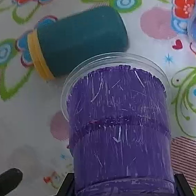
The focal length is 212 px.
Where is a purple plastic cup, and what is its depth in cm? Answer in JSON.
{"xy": [119, 137], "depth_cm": 9.7}
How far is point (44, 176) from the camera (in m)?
0.221
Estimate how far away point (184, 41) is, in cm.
25.9
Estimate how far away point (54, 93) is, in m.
0.250
